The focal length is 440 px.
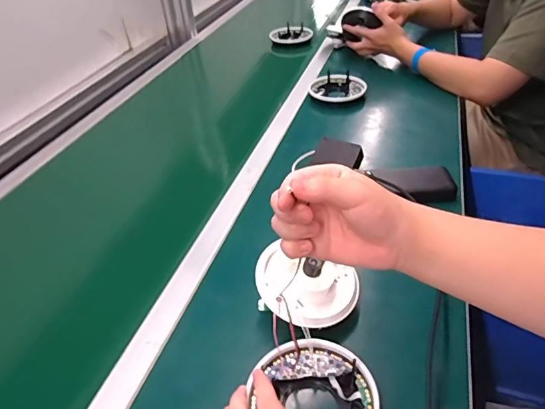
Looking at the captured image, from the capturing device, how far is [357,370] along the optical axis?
468 mm

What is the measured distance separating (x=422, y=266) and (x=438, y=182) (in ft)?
1.120

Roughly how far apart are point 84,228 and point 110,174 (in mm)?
278

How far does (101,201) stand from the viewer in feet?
6.953

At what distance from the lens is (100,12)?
1262 millimetres

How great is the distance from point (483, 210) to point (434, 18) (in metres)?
0.590

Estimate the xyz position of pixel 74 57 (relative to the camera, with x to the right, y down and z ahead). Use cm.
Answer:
(-54.3, -40.3, 122.8)

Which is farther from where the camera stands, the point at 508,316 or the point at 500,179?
the point at 500,179

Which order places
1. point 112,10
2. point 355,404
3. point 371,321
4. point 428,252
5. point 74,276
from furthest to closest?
point 74,276 > point 112,10 > point 371,321 > point 355,404 > point 428,252

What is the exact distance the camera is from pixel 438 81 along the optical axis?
102.6cm

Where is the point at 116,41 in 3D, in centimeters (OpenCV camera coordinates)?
(-45.9, -47.8, 131.1)

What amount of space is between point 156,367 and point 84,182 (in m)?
1.718

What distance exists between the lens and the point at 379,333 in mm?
517

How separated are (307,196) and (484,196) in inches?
33.04

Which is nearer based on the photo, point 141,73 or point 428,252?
point 428,252

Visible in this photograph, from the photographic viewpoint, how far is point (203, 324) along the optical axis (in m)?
0.549

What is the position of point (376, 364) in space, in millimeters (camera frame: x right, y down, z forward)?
(117, 178, 487)

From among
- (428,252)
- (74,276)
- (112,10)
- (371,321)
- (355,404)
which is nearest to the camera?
(428,252)

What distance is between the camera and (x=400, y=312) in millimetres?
531

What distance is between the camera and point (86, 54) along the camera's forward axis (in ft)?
4.102

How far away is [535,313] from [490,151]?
844mm

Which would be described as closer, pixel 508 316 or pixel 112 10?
pixel 508 316

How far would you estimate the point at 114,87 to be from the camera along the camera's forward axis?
1.330 m
